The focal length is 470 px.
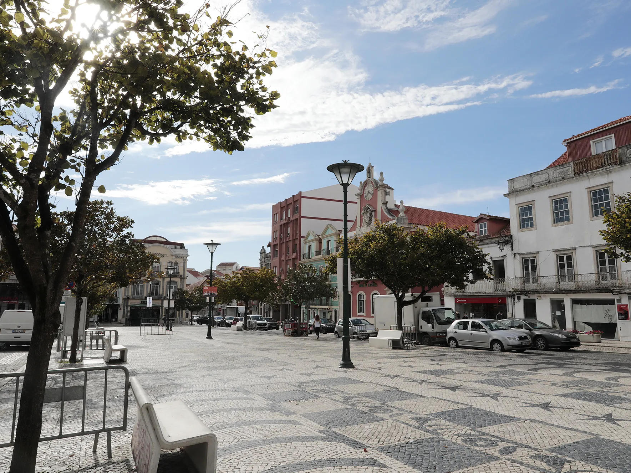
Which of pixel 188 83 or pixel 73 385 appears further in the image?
pixel 73 385

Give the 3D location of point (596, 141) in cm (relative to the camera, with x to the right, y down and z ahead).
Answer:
(1735, -588, 2847)

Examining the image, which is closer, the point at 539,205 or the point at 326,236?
the point at 539,205

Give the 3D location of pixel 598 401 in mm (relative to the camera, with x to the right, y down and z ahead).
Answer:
(4987, 2919, 8118)

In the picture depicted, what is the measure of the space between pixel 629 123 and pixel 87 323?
32.0 m

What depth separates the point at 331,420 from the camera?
23.1 feet

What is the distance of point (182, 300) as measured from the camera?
76.9m

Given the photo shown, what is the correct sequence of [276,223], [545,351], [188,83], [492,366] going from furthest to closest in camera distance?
[276,223] → [545,351] → [492,366] → [188,83]

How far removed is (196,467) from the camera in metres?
4.75

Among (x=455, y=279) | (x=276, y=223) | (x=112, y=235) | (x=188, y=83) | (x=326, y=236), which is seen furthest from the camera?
(x=276, y=223)

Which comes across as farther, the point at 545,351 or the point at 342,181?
the point at 545,351

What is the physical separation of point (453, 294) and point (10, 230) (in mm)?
35114

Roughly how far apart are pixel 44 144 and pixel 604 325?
99.1 ft

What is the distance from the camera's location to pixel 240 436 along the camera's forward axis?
615cm

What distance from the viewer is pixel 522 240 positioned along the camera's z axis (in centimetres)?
3169

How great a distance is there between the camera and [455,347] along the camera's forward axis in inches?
856

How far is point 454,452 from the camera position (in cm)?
535

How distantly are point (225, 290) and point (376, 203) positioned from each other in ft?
72.5

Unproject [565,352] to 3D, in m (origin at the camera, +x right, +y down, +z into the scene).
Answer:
(10.32, 4.78, 19.01)

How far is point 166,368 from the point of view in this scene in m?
13.8

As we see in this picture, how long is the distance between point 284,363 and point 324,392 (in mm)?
5690

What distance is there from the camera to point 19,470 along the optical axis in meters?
4.37

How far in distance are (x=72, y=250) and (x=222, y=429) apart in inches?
130
